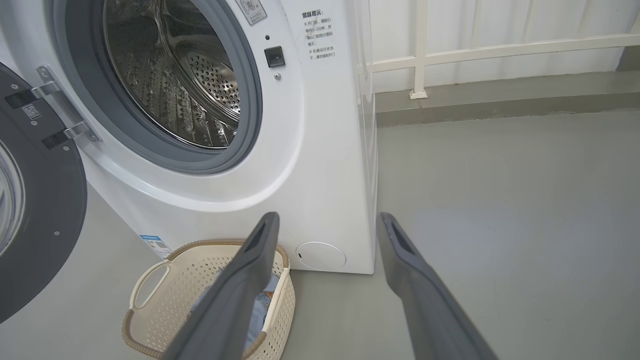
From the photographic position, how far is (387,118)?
1022mm

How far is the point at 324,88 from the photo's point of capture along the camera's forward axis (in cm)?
29.2

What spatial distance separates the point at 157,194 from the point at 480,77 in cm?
126.6

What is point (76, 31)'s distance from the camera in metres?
0.33

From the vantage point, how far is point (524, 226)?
54.7cm

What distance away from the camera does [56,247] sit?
398 mm

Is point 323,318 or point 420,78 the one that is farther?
point 420,78

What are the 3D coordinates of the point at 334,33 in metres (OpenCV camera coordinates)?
(0.016, -0.152, 0.255)

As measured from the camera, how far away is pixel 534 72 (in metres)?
1.00

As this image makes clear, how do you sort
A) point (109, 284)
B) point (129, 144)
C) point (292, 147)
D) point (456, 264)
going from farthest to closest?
point (109, 284) → point (456, 264) → point (129, 144) → point (292, 147)

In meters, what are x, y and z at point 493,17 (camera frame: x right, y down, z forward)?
(0.644, -0.603, 0.886)

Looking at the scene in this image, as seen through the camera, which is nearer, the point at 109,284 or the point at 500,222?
the point at 500,222

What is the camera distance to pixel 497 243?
529 millimetres

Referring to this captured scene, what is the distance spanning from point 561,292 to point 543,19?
3.114ft

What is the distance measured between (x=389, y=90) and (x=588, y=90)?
70.3 centimetres

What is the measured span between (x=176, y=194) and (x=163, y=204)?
0.04 m

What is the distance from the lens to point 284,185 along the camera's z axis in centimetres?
40.0

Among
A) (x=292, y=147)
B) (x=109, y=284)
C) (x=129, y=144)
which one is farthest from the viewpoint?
(x=109, y=284)

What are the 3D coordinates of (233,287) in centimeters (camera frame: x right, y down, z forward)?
(-2.3, 2.9, 6.7)

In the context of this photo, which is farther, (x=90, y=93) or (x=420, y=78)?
(x=420, y=78)

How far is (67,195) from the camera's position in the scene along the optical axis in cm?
40.4

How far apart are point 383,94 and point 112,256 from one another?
3.870 feet

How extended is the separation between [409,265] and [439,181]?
2.379 ft
